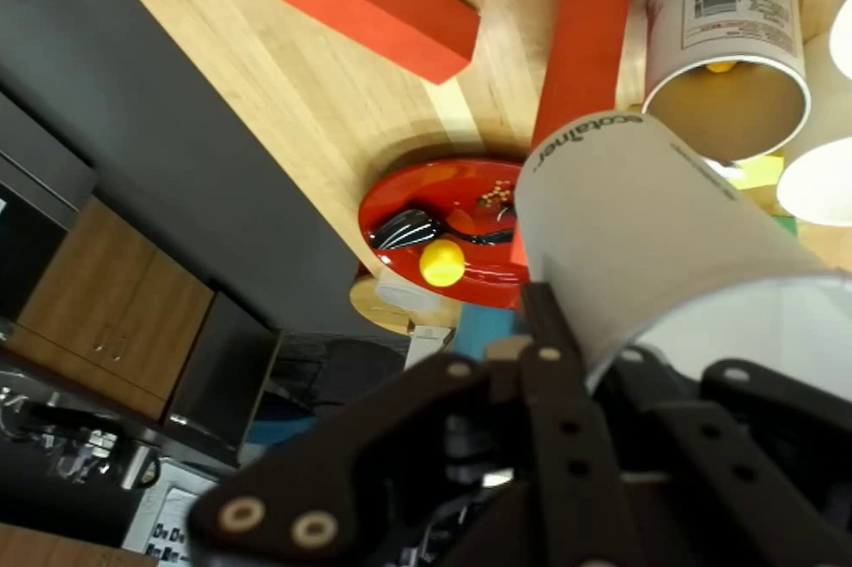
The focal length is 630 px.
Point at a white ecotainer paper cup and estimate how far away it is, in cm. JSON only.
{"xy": [656, 232], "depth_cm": 13.8}
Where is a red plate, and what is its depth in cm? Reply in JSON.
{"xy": [407, 184], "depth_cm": 53.2}
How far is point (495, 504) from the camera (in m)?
0.090
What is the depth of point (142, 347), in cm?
292.3
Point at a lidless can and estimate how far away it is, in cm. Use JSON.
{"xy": [722, 18], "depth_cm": 29.1}
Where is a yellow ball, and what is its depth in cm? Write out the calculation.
Position in the image: (442, 263)
Endpoints: (442, 238), (442, 286)
Span in pixels = 286 - 238 = 48 px
Physical span ≈ 4.9 cm
Distance from the camera = focal length · physical span / span in pixels = 630 · 4.9 / 48 = 64.3 cm
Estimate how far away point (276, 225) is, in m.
2.592
